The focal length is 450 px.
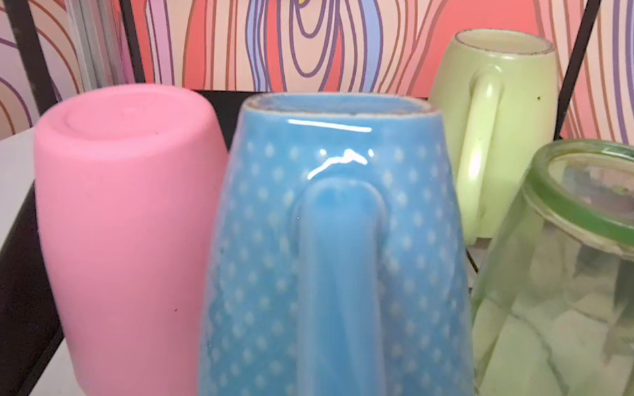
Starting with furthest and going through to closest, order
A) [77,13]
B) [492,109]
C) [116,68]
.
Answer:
1. [116,68]
2. [77,13]
3. [492,109]

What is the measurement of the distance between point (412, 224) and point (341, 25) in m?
0.38

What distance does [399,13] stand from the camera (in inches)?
16.10

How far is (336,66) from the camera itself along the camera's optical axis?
0.46m

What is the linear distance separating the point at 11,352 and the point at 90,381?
30mm

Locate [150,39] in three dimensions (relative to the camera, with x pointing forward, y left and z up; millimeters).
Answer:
(545, 200, 180)

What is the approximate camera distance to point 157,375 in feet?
0.57

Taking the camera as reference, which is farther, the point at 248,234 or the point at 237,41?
the point at 237,41

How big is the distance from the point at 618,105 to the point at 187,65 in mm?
448

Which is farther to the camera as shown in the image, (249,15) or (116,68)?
(116,68)

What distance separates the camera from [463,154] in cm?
23.5

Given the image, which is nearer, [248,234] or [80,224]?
[248,234]

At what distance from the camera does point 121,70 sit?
0.58m

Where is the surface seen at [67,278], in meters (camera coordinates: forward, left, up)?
(0.158, 0.084, -0.025)

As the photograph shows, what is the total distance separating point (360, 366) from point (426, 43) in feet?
1.27

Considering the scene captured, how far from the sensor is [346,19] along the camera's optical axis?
0.43 metres

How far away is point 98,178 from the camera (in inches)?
5.49

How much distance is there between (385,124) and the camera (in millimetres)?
93

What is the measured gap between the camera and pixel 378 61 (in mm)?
435

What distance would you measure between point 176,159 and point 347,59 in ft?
1.09

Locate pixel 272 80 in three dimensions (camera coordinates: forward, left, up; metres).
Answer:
(0.495, 0.049, 0.122)

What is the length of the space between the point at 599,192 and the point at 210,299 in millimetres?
131

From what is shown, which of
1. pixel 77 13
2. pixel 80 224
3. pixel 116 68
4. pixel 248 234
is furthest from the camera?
pixel 116 68
